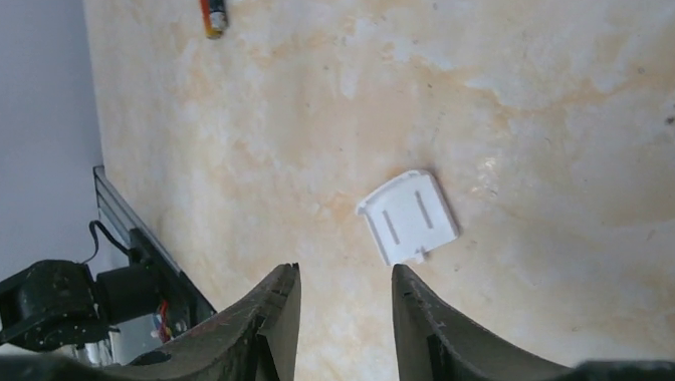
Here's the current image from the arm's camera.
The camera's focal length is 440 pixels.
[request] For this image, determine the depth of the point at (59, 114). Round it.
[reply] Depth: 67 cm.
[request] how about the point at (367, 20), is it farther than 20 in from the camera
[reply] No.
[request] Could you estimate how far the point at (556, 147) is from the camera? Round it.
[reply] It's roughly 14 cm from the lens.
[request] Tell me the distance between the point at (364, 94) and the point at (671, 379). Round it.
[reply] Roughly 19 cm.
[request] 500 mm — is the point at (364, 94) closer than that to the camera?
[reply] Yes.
